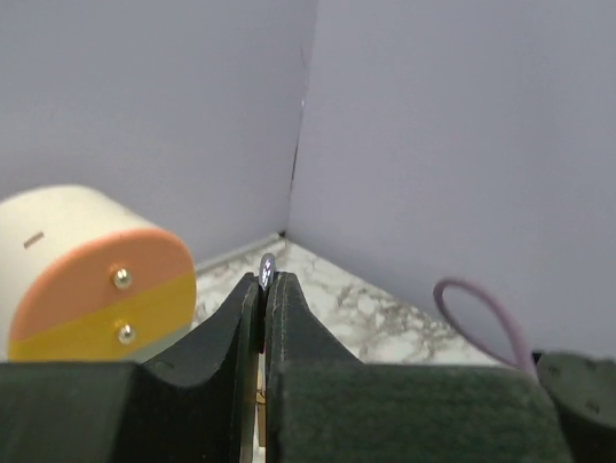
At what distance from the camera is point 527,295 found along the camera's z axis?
794mm

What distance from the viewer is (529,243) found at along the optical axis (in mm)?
771

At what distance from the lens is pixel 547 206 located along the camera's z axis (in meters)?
0.739

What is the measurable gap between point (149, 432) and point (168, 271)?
20.51 inches

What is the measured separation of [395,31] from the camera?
32.15 inches

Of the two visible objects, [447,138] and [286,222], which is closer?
[447,138]

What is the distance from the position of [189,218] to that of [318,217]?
1.044 feet

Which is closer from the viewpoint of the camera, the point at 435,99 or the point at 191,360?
the point at 191,360

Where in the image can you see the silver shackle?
(268, 266)

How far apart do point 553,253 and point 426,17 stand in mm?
452

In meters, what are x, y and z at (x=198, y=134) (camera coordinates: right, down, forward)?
(-0.194, -0.172, 0.787)

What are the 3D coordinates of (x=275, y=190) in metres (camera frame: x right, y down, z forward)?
(-0.075, -0.093, 1.024)

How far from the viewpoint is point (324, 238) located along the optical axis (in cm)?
105.0

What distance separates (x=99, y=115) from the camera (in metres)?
0.629

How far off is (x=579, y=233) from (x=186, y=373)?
0.789 meters

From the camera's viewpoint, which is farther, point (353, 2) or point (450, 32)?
point (353, 2)

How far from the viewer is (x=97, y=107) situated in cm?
62.4

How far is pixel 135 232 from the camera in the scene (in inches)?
19.00
